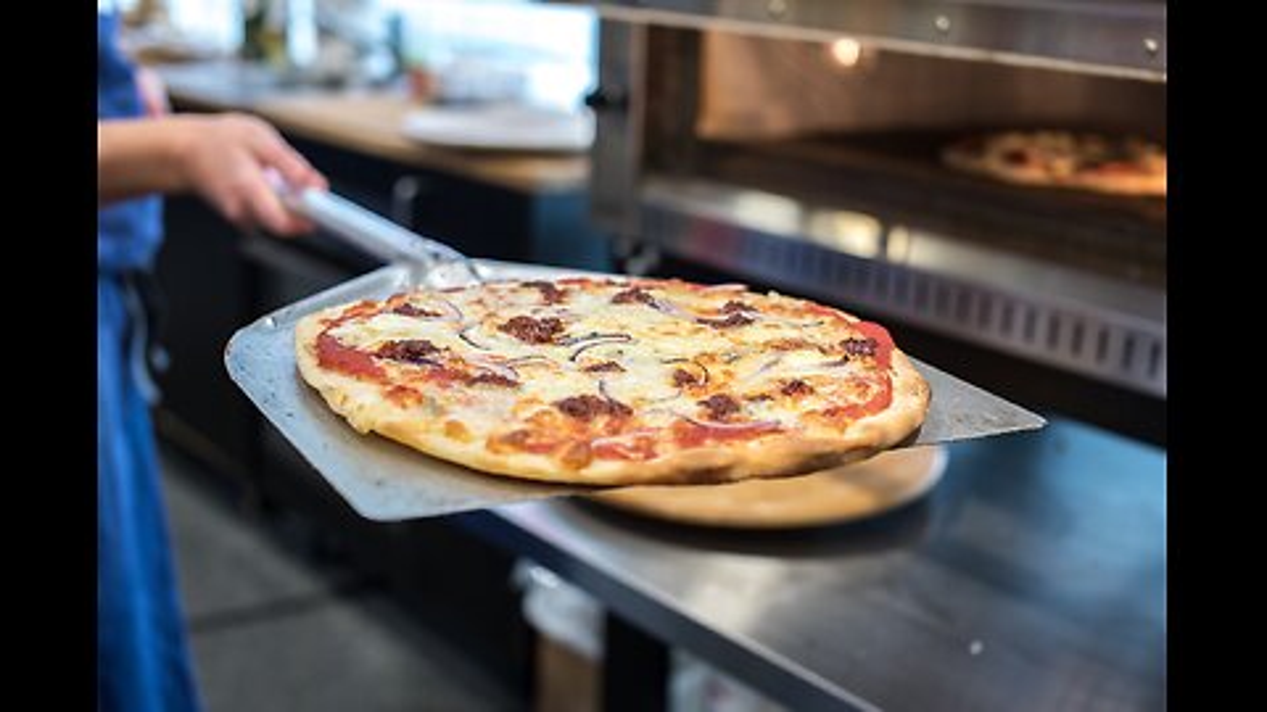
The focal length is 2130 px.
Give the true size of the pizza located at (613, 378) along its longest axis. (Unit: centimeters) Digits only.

34

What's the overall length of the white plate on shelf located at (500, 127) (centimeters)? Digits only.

25

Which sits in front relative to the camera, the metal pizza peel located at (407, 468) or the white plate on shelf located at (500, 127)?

metal pizza peel

